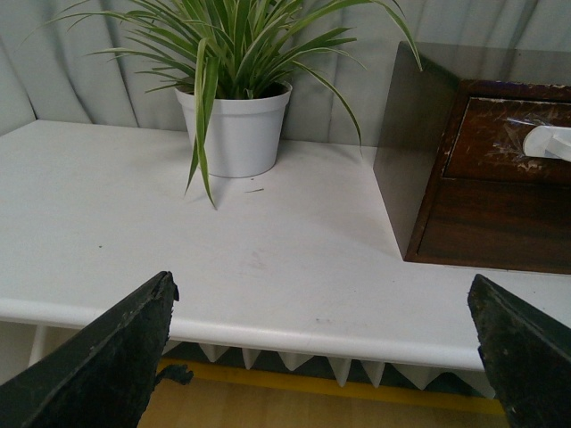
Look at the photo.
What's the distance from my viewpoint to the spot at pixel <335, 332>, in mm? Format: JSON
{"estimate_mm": 331}
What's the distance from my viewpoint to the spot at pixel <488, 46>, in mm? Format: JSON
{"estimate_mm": 554}
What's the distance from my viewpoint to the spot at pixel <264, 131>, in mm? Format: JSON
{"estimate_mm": 540}
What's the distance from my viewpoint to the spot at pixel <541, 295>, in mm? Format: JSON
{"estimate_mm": 380}
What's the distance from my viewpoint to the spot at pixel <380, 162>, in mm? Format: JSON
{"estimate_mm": 578}
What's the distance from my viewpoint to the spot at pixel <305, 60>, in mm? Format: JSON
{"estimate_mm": 608}
